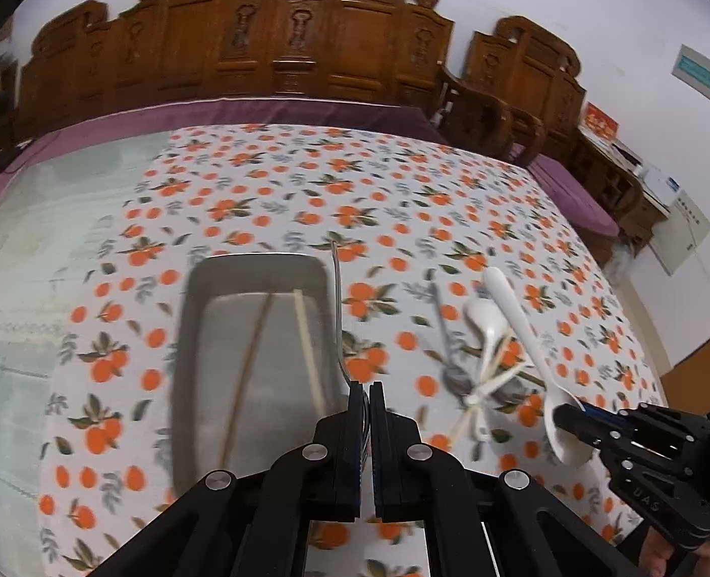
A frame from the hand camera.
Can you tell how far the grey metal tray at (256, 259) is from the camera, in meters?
approx. 0.265 meters
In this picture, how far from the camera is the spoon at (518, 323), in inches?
approx. 6.7 inches
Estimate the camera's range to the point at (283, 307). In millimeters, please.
approx. 293 millimeters
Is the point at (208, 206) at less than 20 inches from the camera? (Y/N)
Y
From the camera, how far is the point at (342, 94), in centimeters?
approx. 105.4 centimeters
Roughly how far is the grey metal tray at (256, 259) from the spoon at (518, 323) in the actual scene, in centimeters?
approx. 21.5 centimeters
